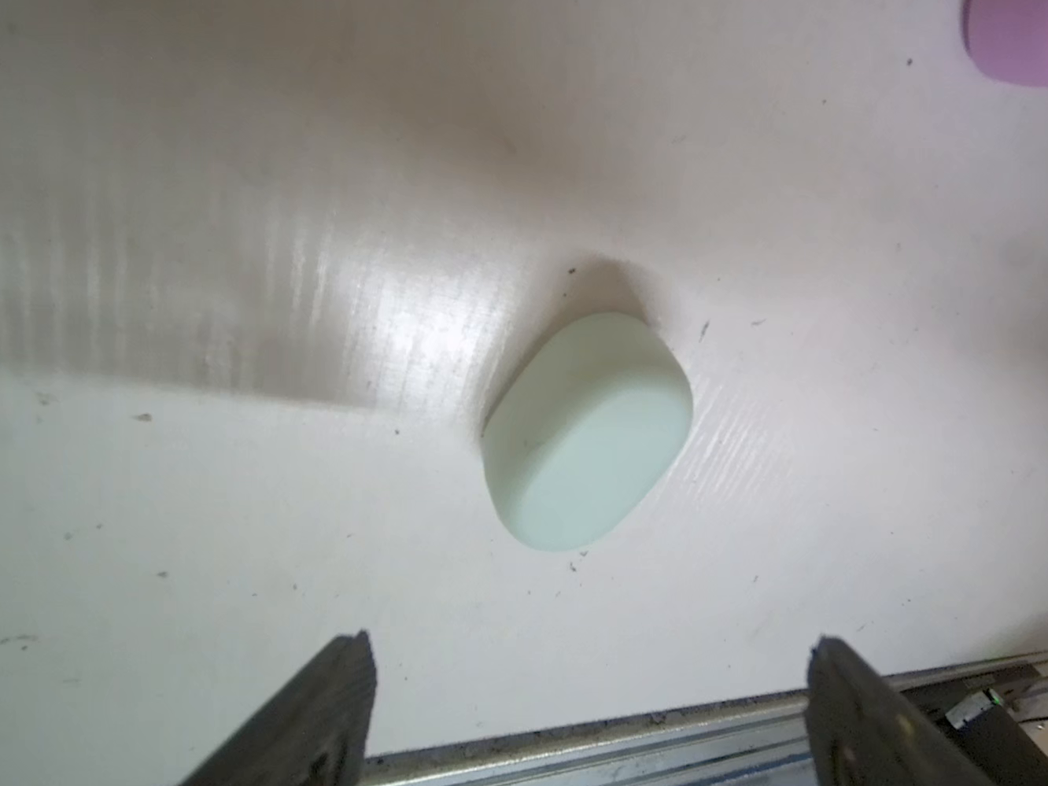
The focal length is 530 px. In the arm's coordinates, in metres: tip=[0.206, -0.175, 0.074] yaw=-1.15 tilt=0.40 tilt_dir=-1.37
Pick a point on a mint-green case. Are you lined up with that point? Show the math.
Mint-green case: at (589, 433)
Where the gripper would land: (529, 513)
Offset right in the image ≈ 0.015 m
Offset up in the image ≈ 0.019 m
Image right, in the arm's axes = (cos(yaw), sin(yaw)) = (cos(-1.15), sin(-1.15)) = (0.408, -0.913)
Image up, in the arm's axes = (-sin(yaw), cos(yaw)) = (0.913, 0.408)
Move = offset right × image right + offset up × image up = 0.015 × (0.408, -0.913) + 0.019 × (0.913, 0.408) = (0.023, -0.006) m
Goal = tip + move = (0.206, -0.175) + (0.023, -0.006) = (0.229, -0.181) m
Length of the move = √(0.023² + (-0.006)²) = 0.024 m
Lined up (within 0.02 m)? 0.024 ≥ 0.02, so no
